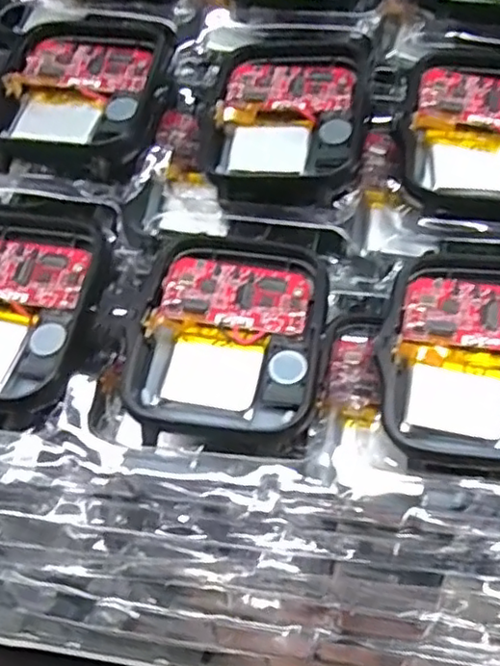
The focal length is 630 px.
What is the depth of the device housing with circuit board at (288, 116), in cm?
14.9
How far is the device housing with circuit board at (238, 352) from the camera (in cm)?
12.8
